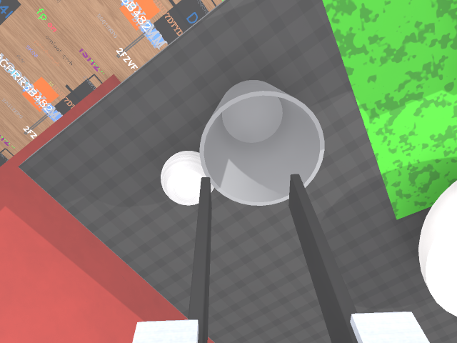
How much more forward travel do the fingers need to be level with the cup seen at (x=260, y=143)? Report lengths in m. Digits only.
0.176
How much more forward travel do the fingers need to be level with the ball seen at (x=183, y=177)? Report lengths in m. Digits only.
0.138
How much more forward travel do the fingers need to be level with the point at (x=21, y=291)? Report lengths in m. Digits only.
0.172
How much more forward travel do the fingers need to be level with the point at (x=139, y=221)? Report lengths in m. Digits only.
0.184
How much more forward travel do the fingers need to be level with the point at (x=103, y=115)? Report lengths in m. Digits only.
0.185
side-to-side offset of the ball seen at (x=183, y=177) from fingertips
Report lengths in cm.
4.4 to the left
